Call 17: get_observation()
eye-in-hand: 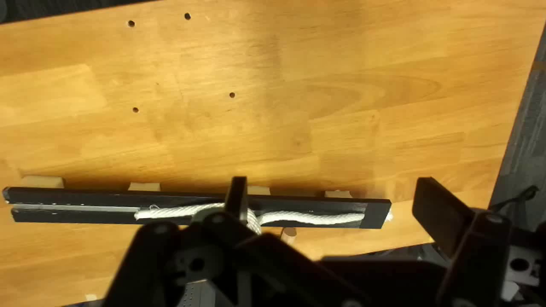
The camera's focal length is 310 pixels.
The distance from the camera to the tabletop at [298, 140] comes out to 57.6 cm.
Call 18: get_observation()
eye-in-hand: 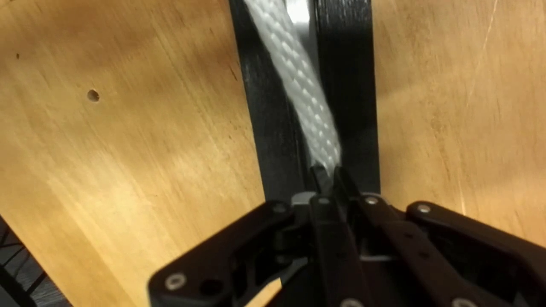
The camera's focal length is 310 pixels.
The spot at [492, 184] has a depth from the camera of 22.6 cm.
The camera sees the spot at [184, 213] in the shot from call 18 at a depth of 26.6 cm.
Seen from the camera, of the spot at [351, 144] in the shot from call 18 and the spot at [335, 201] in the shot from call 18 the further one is the spot at [351, 144] in the shot from call 18.
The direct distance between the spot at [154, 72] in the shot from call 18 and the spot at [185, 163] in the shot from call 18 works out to 7.2 cm.
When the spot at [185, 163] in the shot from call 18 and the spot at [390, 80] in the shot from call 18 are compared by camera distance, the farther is the spot at [185, 163] in the shot from call 18.
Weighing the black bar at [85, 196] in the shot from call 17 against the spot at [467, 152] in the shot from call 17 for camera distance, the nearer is the black bar at [85, 196] in the shot from call 17.
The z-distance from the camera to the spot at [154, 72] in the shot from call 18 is 22.5 cm.
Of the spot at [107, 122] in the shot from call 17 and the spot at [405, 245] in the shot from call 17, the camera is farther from the spot at [405, 245] in the shot from call 17.
